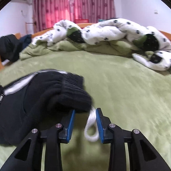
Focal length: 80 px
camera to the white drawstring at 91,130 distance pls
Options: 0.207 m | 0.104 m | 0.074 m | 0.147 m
0.147 m
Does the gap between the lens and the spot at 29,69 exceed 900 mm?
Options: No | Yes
No
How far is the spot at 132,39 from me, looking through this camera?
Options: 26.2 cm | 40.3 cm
40.3 cm
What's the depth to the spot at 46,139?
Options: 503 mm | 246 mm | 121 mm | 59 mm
59 mm
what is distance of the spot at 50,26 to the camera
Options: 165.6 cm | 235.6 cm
165.6 cm
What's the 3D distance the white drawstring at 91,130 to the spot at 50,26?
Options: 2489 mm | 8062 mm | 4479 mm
2489 mm
